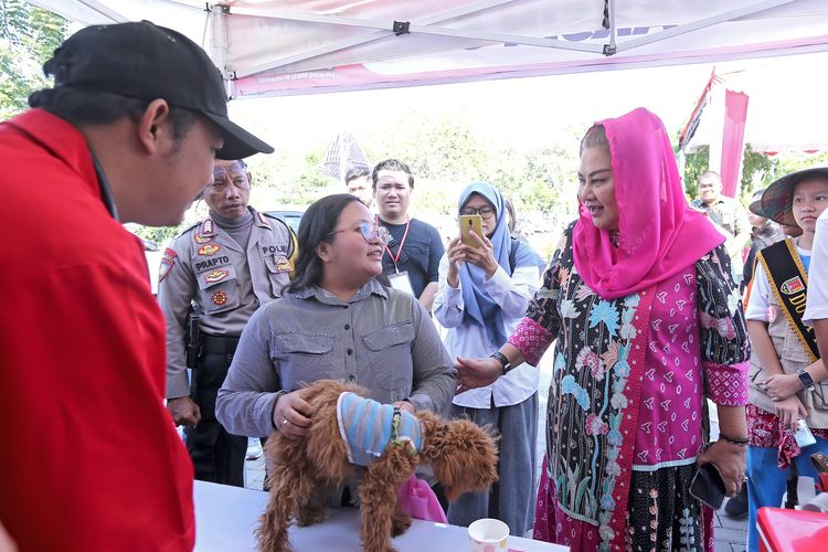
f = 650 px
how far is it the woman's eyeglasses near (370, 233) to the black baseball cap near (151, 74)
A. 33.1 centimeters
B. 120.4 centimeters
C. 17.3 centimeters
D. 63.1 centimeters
D
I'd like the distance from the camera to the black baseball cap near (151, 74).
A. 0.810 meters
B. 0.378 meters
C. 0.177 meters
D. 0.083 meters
A
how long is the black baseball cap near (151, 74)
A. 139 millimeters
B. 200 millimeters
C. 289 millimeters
C
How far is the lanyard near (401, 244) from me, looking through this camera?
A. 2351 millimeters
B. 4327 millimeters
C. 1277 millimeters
A
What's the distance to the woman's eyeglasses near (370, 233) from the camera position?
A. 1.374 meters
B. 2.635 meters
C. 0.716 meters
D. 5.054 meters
A
